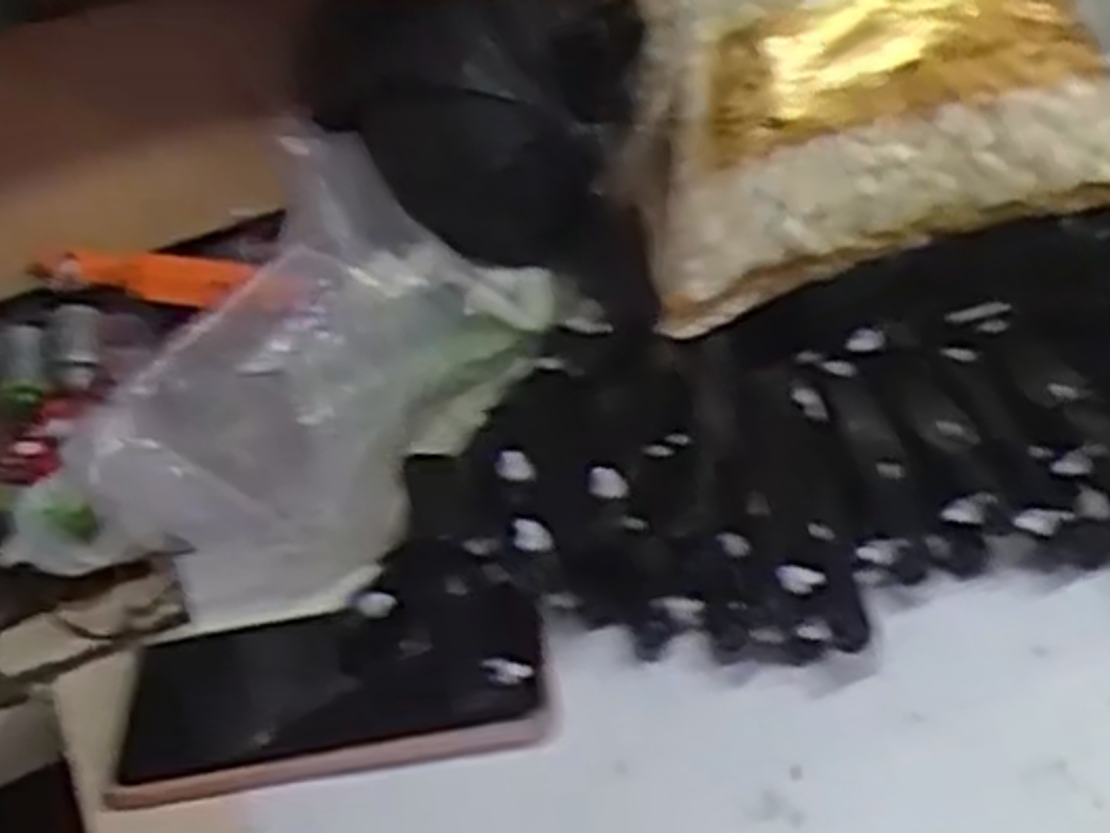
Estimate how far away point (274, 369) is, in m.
0.561
